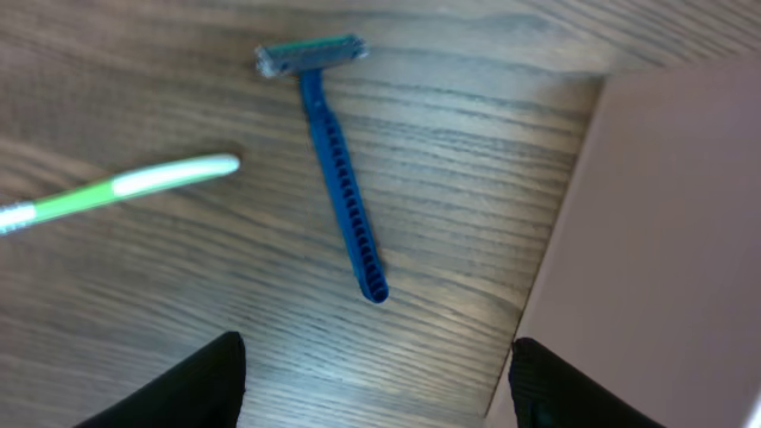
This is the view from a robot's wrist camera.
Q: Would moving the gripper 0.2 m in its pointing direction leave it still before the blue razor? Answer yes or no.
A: No
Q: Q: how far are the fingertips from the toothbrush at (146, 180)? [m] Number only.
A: 0.126
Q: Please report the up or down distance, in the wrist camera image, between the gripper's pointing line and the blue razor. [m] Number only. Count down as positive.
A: -0.061
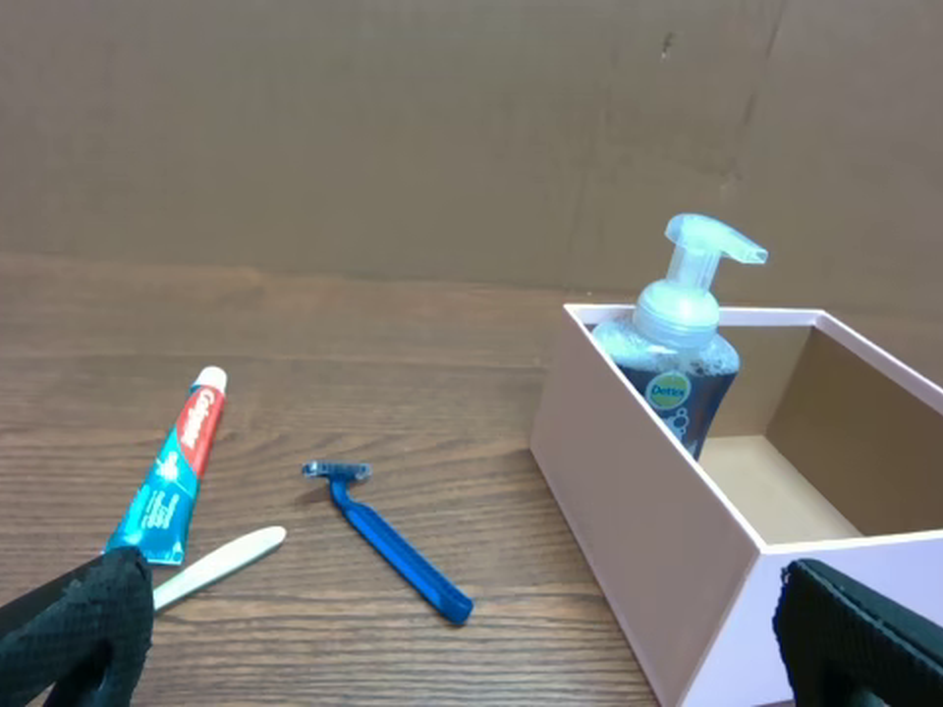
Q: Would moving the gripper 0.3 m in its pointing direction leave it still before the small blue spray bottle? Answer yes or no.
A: No
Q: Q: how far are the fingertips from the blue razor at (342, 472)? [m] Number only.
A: 0.267
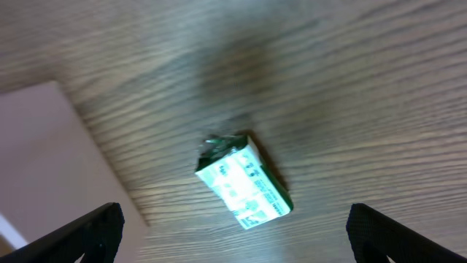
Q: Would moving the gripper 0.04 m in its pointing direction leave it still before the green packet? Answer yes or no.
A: Yes
